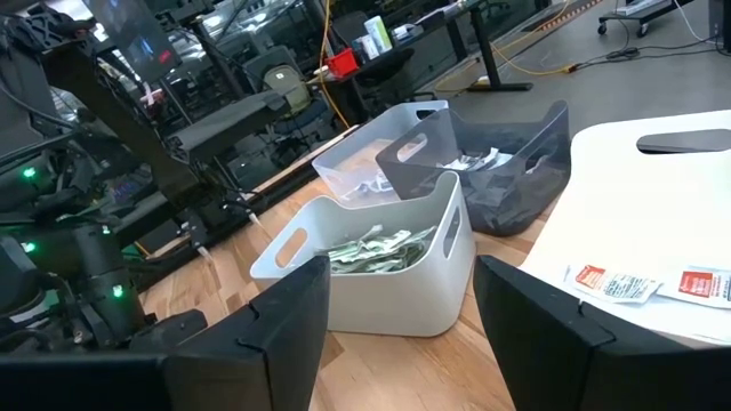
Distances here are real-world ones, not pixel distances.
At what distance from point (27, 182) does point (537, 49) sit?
4.478 meters

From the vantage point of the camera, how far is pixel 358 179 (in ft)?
2.031

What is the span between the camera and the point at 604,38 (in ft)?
10.953

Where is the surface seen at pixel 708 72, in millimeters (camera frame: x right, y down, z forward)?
(1976, -786, 2154)

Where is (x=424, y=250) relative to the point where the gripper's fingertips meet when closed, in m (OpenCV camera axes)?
(0.039, 0.024, 0.244)

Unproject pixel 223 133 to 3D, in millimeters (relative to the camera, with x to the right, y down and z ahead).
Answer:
(-429, -212, 1066)

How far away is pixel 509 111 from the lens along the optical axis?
9.732 feet

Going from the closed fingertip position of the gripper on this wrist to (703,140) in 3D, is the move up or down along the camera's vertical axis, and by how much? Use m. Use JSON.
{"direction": "up", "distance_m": 0.069}

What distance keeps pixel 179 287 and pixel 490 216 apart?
52.2cm

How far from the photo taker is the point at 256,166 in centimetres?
351.4

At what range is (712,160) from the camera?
0.885ft

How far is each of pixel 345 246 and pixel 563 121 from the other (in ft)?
0.858

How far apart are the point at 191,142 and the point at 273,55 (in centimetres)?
237.3

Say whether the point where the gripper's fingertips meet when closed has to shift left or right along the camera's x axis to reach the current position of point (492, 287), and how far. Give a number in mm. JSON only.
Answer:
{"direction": "right", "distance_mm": 20}

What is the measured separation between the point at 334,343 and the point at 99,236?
0.252 m

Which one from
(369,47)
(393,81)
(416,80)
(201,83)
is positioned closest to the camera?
(369,47)

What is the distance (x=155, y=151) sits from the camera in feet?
1.901

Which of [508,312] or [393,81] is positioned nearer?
[508,312]

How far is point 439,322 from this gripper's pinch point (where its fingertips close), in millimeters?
212

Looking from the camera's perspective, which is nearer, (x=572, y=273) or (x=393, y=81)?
(x=572, y=273)

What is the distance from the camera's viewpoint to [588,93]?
8.596 feet

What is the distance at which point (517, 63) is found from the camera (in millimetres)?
3865

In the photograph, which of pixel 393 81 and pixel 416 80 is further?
pixel 416 80

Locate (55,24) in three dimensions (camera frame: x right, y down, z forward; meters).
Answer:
(-0.371, -0.213, 0.430)

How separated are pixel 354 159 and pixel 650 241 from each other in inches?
17.68

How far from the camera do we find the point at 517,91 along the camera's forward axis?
324.6 centimetres

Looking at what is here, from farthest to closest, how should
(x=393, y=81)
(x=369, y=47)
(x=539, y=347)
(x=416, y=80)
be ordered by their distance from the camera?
(x=416, y=80), (x=393, y=81), (x=369, y=47), (x=539, y=347)
